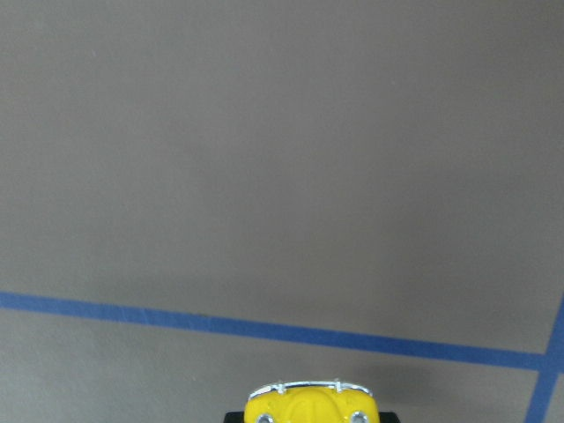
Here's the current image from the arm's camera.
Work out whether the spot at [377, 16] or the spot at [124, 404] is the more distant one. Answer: The spot at [124, 404].
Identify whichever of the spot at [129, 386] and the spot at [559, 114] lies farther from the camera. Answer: The spot at [129, 386].
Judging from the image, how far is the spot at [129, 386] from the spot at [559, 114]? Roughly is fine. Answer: 0.27 metres.
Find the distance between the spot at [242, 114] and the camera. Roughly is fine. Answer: 0.19 metres.
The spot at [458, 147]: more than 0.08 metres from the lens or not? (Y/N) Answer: Y.
